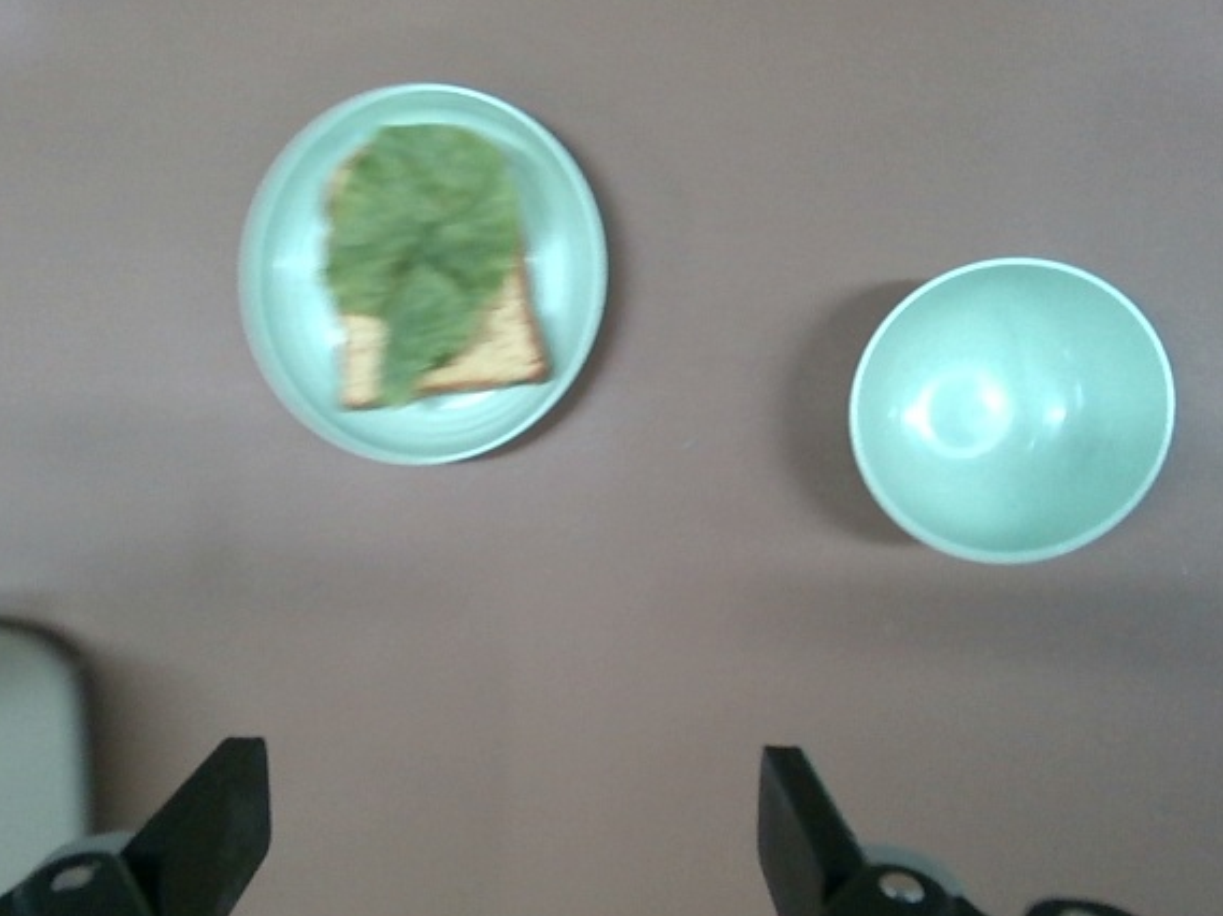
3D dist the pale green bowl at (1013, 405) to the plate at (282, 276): 389mm
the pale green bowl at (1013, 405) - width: 137mm
